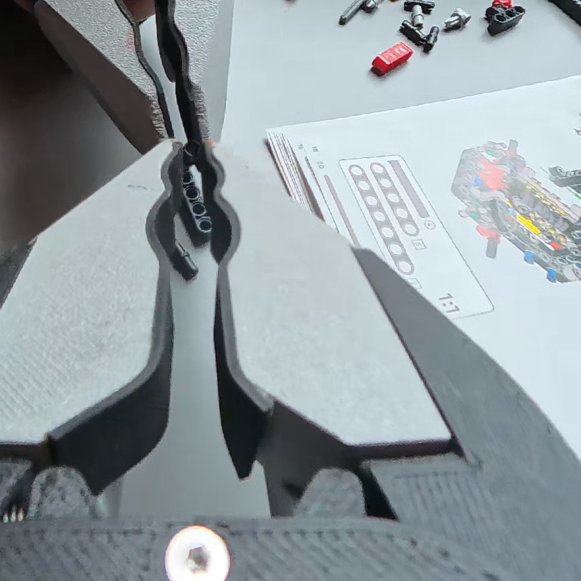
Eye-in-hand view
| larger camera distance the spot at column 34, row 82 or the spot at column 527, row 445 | spot at column 34, row 82 |
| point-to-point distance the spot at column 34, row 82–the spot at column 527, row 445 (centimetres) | 24 |
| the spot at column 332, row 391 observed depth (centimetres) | 8 |
